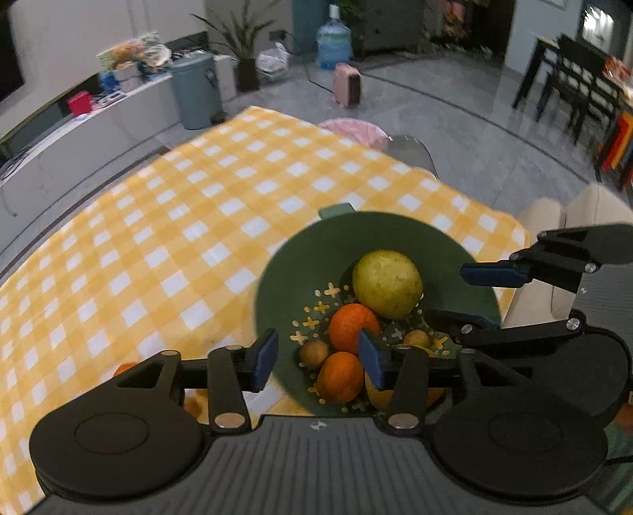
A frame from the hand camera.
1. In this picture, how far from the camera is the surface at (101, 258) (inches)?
Looks like 13.5 in.
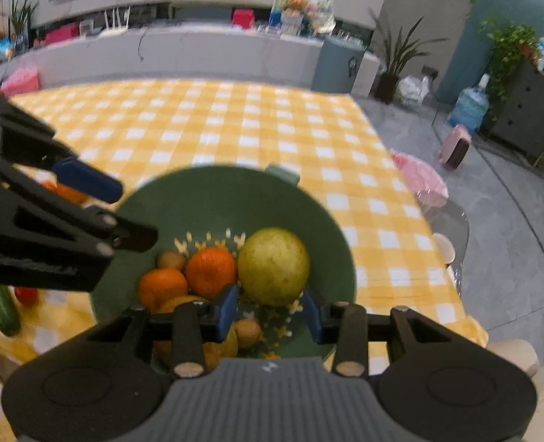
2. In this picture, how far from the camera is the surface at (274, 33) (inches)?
Looks like 57.2 in.
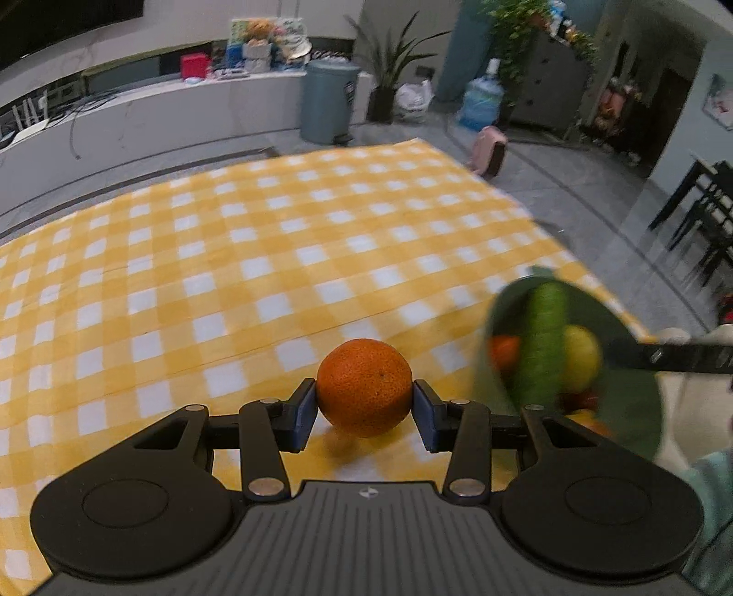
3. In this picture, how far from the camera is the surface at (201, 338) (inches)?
Looks like 10.8 in.
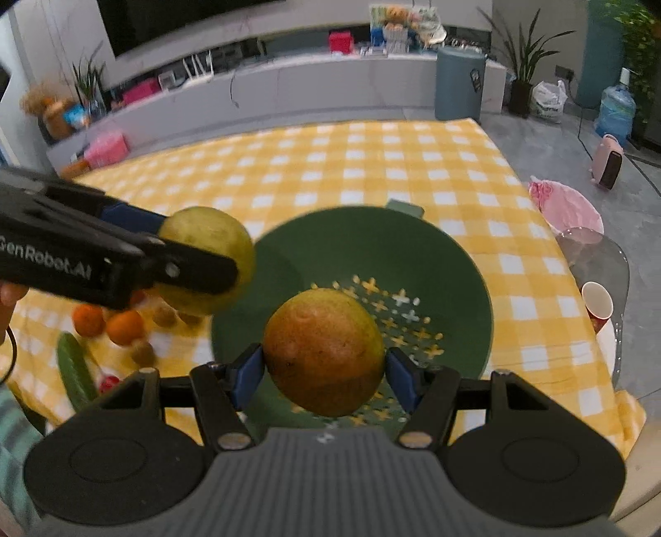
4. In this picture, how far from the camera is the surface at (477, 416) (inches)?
Looks like 8.7 in.
